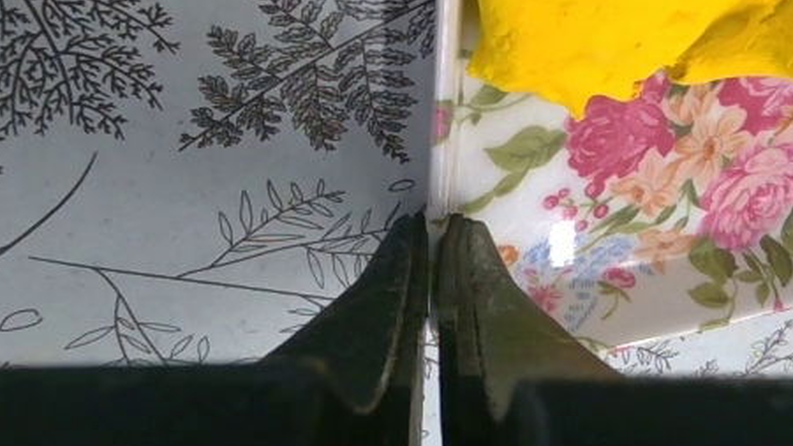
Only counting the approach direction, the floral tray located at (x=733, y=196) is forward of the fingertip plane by 2.3 centimeters.
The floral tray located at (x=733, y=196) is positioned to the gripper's right.
